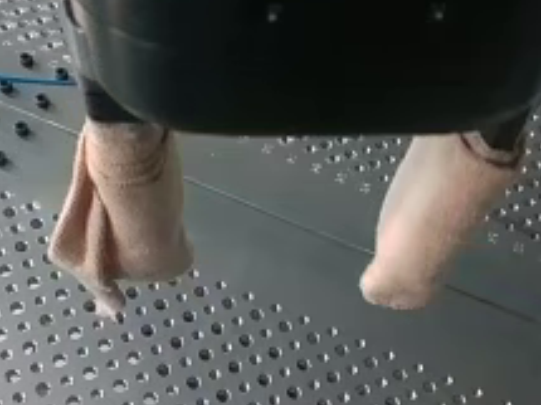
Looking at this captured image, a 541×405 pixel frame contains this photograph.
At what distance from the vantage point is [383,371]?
49.7cm

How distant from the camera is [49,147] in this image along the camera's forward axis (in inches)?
21.44

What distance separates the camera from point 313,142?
592 mm

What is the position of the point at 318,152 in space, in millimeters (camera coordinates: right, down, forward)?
(37, -39, 588)

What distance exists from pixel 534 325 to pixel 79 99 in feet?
1.205

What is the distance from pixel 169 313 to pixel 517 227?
271 mm

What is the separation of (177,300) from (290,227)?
0.101 m

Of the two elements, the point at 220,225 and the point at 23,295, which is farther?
the point at 220,225

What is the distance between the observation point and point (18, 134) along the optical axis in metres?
0.545

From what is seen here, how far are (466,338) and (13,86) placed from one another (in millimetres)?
373

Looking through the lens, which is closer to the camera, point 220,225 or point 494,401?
point 494,401

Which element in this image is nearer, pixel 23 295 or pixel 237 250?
pixel 23 295

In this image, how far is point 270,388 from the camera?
1.562 feet

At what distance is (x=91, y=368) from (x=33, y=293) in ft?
0.208

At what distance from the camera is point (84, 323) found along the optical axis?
1.557 ft

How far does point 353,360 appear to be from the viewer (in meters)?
0.497

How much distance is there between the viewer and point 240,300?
50.5 centimetres

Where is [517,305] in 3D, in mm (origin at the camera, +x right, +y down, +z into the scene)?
(173, 72, 543)

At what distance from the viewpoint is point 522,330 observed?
1.747 ft

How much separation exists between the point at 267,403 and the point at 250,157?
0.189 m

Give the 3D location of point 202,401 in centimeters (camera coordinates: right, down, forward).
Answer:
(-4.1, 12.1, 46.3)
